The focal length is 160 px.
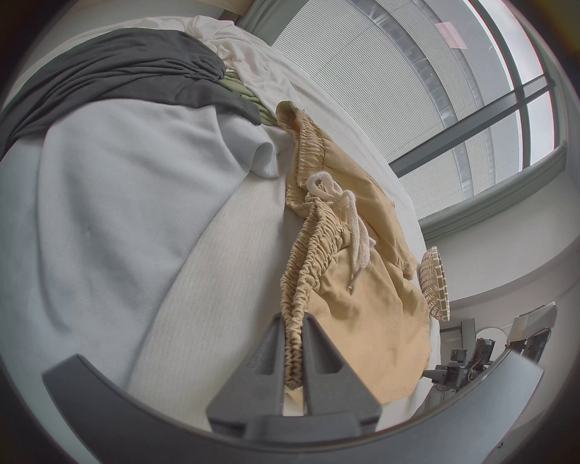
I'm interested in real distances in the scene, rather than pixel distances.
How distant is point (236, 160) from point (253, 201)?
0.122ft

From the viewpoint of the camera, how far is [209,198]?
0.328 feet

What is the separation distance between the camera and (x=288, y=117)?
0.525 feet

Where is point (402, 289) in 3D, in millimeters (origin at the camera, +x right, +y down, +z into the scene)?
(195, 99, 223)

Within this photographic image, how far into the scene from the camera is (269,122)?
19.3cm

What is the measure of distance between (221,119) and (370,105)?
1250 mm

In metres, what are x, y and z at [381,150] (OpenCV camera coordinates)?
(0.766, -0.679, 1.088)

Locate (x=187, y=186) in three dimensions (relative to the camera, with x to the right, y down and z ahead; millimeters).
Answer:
(-66, -30, 88)

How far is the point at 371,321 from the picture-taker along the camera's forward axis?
0.517 feet

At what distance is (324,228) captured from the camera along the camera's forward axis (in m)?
0.105

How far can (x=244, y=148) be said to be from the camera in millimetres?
111

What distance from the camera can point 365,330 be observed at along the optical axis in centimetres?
14.5

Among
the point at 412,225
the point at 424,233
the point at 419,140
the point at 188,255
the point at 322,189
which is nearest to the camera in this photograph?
the point at 188,255

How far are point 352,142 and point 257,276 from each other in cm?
48.7

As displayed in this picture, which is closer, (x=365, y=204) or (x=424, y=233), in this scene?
(x=365, y=204)

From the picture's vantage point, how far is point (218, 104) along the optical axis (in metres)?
0.100

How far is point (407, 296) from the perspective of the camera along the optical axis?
0.766 feet

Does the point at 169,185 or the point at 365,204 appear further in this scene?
the point at 365,204

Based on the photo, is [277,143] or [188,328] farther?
[277,143]

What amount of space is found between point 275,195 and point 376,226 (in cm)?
13.5

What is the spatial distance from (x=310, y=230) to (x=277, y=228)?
0.038 metres

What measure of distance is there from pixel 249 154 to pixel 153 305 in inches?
4.79

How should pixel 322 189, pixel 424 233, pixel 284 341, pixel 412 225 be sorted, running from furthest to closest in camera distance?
pixel 424 233
pixel 412 225
pixel 322 189
pixel 284 341
